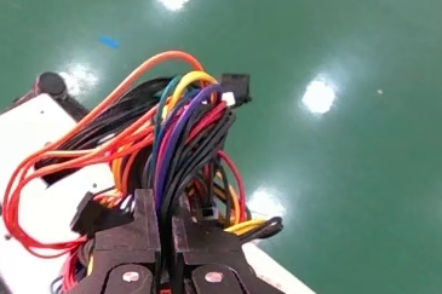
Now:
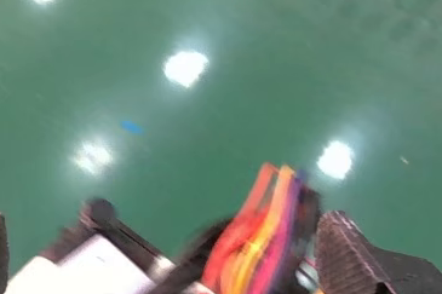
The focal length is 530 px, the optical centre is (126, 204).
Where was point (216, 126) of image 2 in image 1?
[198, 48]
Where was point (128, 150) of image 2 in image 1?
[108, 66]
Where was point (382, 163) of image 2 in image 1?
[360, 96]
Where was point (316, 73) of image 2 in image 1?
[305, 1]
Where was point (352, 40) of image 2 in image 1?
out of view
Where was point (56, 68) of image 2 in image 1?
out of view
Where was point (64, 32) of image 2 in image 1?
out of view
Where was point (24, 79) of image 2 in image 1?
out of view
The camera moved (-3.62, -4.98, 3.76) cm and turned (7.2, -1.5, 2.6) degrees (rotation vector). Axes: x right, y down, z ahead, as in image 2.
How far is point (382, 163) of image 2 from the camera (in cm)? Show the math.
Match in image 1: (360, 96)
Lens distortion: small
Without the rotation = (360, 96) rotated by (-7.2, 1.5, -2.6) degrees = (369, 152)
Shift in x = 369 - 382 = -13 px
Pixels from centre = 369 - 126 = 243 px
Depth = (focal length × move right - pixels from centre × move ahead) / shift = (530 × (-3.62) - 243 × 3.76) / (-13) = (-1918.6 - 913.68) / (-13) = -2832.28 / (-13) = 217.9 cm
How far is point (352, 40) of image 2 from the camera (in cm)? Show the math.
Match in image 1: out of view, so can't triangulate
Estimated depth ≈ 285.0 cm
